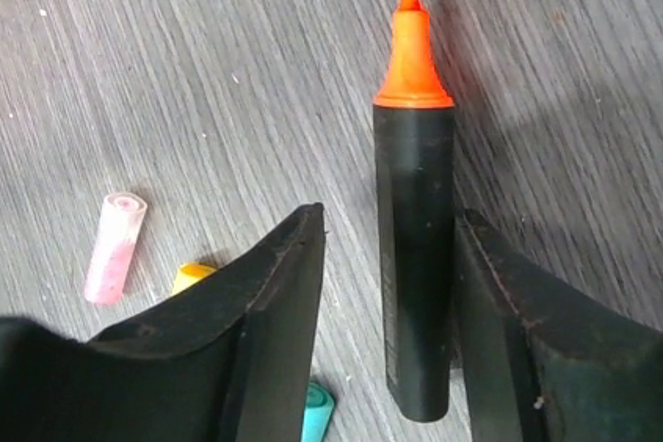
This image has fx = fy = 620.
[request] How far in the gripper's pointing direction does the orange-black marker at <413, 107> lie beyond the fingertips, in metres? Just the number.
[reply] 0.008
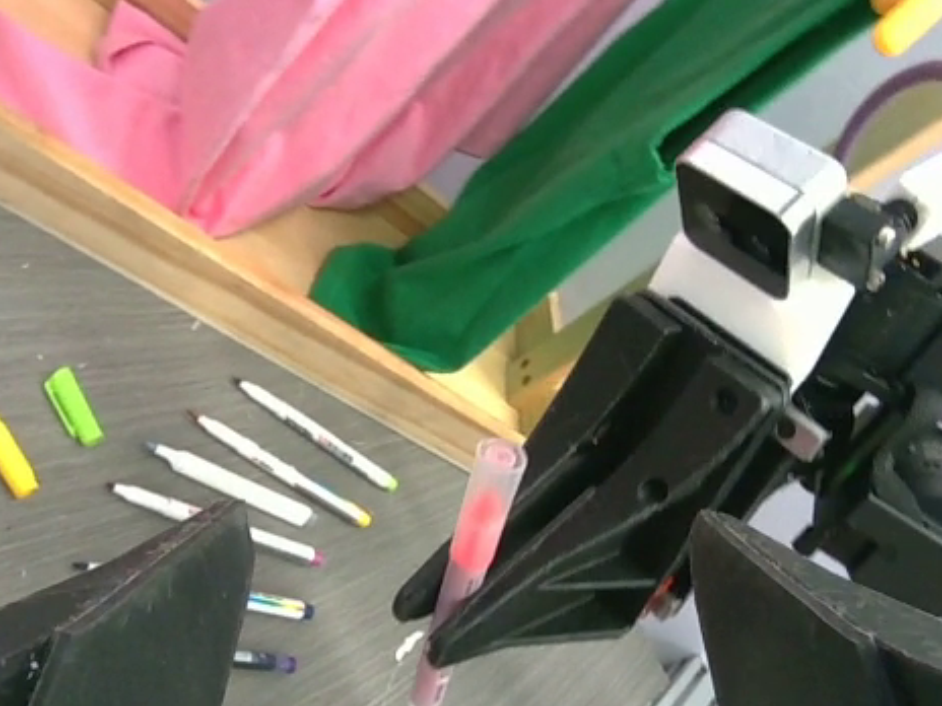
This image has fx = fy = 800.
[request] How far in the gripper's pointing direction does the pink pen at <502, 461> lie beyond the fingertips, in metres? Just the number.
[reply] 0.039
